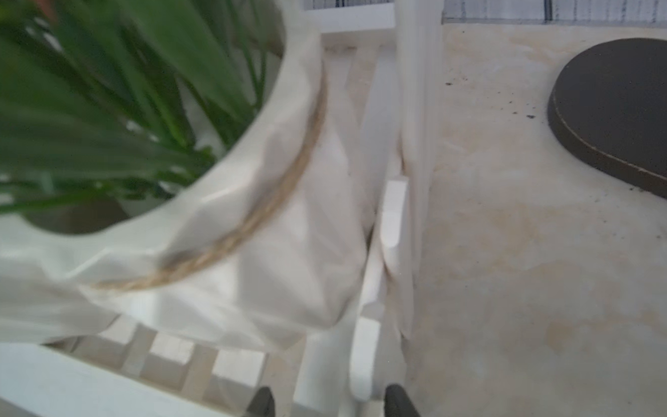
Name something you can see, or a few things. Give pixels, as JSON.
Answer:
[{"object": "rack", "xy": [342, 371]}]

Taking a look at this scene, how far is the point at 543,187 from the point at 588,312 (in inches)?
3.26

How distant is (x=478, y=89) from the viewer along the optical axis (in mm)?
299

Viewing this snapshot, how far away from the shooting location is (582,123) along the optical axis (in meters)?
0.242

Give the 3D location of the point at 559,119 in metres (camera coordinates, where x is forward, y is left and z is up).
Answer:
(0.250, -0.168, 0.062)

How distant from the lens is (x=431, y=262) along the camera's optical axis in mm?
245

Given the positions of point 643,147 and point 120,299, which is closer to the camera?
point 120,299

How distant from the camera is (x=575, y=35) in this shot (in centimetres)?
30.0

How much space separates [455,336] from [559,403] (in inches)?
2.42

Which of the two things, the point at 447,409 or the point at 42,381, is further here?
the point at 447,409

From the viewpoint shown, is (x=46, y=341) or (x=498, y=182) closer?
(x=46, y=341)

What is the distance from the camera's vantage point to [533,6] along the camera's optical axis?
1.053 feet

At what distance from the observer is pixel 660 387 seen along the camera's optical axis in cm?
18.6

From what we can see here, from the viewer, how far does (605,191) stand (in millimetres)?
235

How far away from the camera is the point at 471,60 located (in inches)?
12.43

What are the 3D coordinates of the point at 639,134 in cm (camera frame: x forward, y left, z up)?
(22.9, -20.8, 4.7)

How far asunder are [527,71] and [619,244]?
0.154 metres

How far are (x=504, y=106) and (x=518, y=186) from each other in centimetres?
7.4
